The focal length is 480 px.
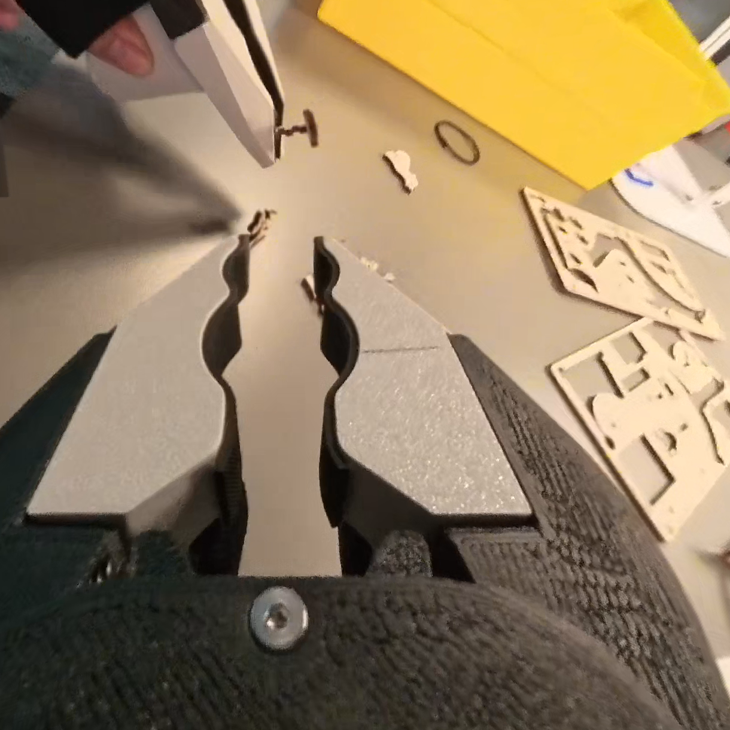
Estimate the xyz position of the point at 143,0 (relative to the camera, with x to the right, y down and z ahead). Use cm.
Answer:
(-6.8, -11.2, 12.3)

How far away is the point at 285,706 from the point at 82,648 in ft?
0.07

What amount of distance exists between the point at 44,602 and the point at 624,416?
294 mm

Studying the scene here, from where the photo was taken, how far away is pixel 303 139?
24.9cm

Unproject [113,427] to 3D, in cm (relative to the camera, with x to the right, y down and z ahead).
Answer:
(-4.0, 1.0, 7.3)

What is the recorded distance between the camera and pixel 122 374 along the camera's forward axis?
0.08 metres

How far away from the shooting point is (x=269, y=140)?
177 millimetres

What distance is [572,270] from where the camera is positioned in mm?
340

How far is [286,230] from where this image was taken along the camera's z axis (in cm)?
21.5

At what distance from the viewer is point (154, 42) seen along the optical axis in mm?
142

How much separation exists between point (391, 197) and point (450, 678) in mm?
250

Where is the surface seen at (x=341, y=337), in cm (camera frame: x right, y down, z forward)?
(-0.6, -0.7, 10.2)

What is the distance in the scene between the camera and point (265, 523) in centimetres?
16.1

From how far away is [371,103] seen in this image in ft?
0.99

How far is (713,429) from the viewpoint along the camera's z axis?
339mm

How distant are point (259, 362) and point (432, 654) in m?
0.14
